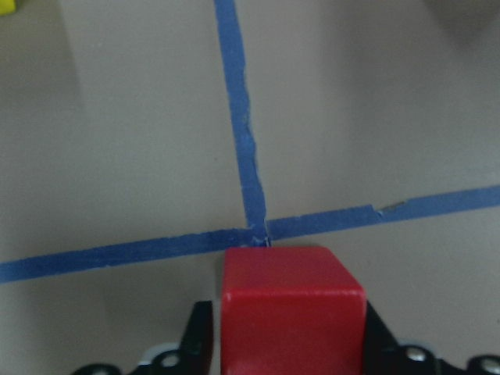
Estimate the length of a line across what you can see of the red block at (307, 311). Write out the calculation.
Actual span ~ 4.8 cm
Edge pixels: (222, 311), (365, 311)
Apparent span = 365 - 222 = 143 px
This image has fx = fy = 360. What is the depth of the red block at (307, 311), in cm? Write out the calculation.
Depth = focal length * actual span / apparent span = 360 * 4.8 / 143 = 12.1 cm
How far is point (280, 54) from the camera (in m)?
0.157
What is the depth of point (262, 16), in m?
0.154
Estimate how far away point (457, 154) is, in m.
0.168
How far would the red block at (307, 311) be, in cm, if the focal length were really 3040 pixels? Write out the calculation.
Depth = focal length * actual span / apparent span = 3040 * 4.8 / 143 = 102.0 cm
